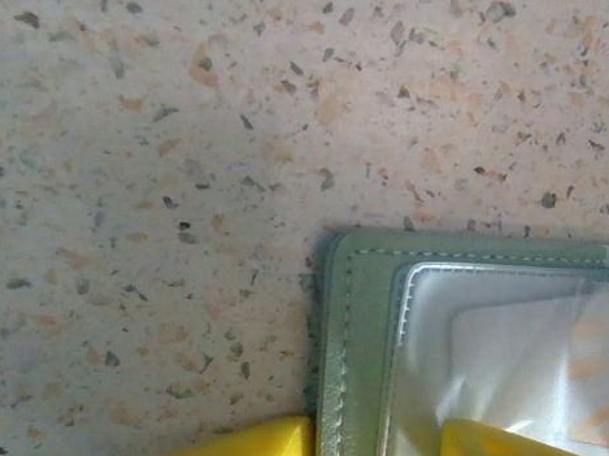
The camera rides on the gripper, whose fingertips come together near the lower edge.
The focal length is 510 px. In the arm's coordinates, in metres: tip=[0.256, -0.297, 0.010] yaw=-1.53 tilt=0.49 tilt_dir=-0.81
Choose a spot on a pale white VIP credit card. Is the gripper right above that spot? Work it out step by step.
Pale white VIP credit card: at (594, 376)
Where the gripper would land: (372, 443)
Error right in the picture ≈ 0.045 m
Error up in the picture ≈ 0.009 m
Picture right, in the arm's axes = (cos(yaw), sin(yaw)) = (cos(-1.53), sin(-1.53)) = (0.041, -0.999)
Picture up, in the arm's axes = (-sin(yaw), cos(yaw)) = (0.999, 0.041)
Move = error right * picture right + error up * picture up = 0.045 * (0.041, -0.999) + 0.009 * (0.999, 0.041) = (0.011, -0.045) m
Target = tip + move = (0.256, -0.297) + (0.011, -0.045) = (0.267, -0.342) m
Length of the move = sqrt(0.011^2 + (-0.045)^2) = 0.046 m
Lined up (within 0.02 m)? 0.046 >= 0.02, so no
